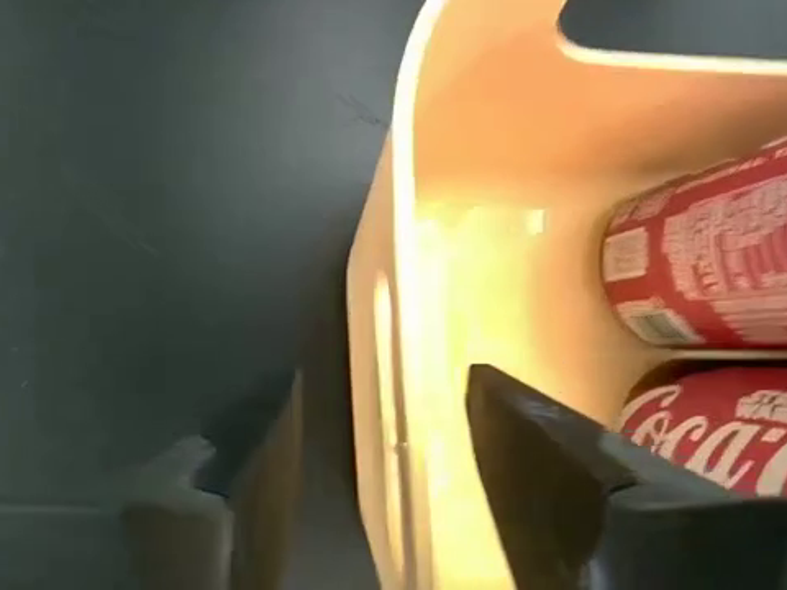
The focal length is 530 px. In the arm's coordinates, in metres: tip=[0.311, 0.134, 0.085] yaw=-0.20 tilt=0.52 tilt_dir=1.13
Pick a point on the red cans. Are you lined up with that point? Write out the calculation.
Red cans: at (735, 246)
Spot straight below the gripper: (331, 381)
Offset right in the picture ≈ 0.108 m
Offset up in the picture ≈ 0.039 m
Picture right, in the arm's axes = (cos(yaw), sin(yaw)) = (cos(-0.20), sin(-0.20)) = (0.980, -0.199)
Picture up, in the arm's axes = (-sin(yaw), cos(yaw)) = (0.199, 0.980)
Move = offset right × picture right + offset up × picture up = 0.108 × (0.980, -0.199) + 0.039 × (0.199, 0.980) = (0.114, 0.017) m
Target = tip + move = (0.311, 0.134) + (0.114, 0.017) = (0.425, 0.151) m
Length of the move = √(0.114² + 0.017²) = 0.115 m
Lined up (within 0.02 m)? 0.115 ≥ 0.02, so no
